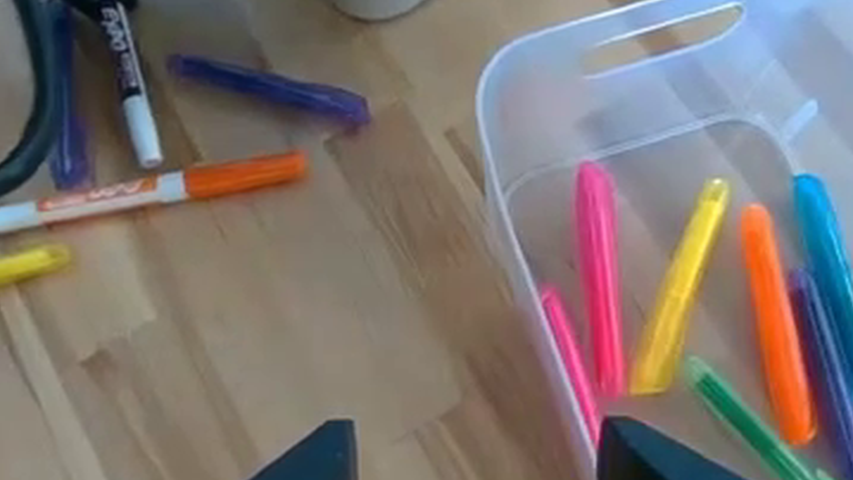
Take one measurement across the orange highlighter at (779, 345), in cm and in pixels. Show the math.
Physical size: about 8.9 cm
Endpoints: (750, 205), (800, 444)
Size in pixels = sqrt((800 - 750)^2 + (444 - 205)^2) = 244 px
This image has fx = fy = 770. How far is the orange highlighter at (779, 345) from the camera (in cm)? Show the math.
Depth = focal length * physical size / size in pixels = 770 * 8.9 / 244 = 28.1 cm
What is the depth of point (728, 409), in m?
0.28
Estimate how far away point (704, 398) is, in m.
0.28
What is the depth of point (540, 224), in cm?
29.7
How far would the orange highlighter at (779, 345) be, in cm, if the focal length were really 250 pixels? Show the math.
Depth = focal length * physical size / size in pixels = 250 * 8.9 / 244 = 9.1 cm
